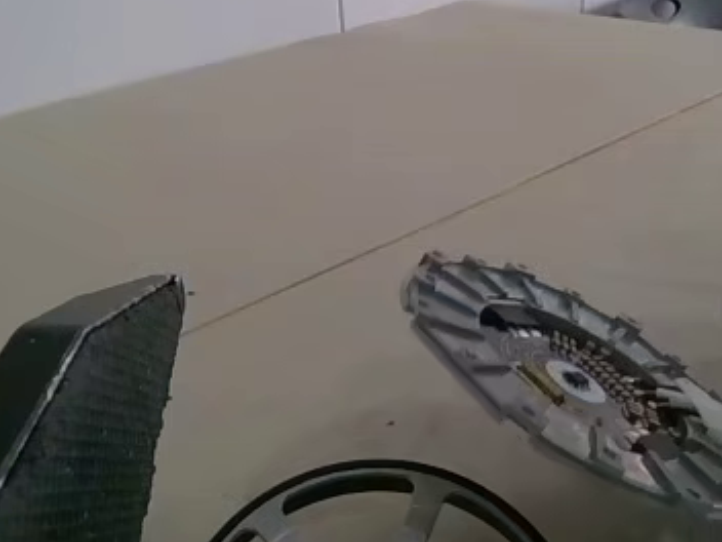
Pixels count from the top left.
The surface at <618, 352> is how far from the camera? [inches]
I'd say 7.8 in.
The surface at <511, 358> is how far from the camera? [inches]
I'd say 6.8 in.
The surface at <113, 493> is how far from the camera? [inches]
I'd say 3.2 in.
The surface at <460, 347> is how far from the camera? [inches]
I'd say 6.7 in.
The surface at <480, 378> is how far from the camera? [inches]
I'd say 6.4 in.
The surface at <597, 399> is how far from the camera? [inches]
I'd say 7.0 in.
